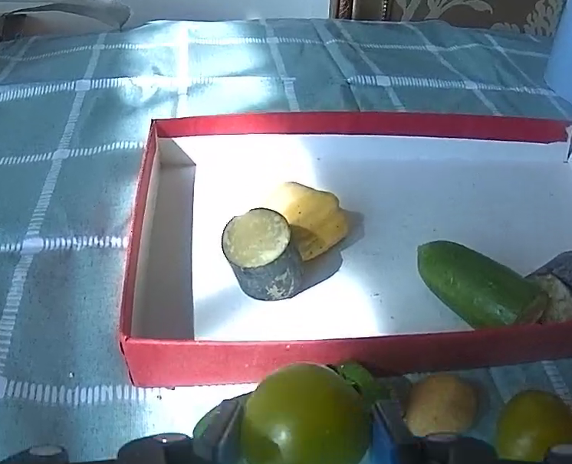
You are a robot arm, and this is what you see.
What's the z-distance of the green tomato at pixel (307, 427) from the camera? Along the camera's viewing axis, the green tomato at pixel (307, 427) is 129mm out.
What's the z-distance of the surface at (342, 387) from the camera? Along the camera's viewing axis, the surface at (342, 387) is 139mm out.
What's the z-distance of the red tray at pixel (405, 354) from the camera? Along the camera's viewing axis, the red tray at pixel (405, 354) is 240mm out.
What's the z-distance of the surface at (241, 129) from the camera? Along the camera's viewing axis, the surface at (241, 129) is 373mm out.
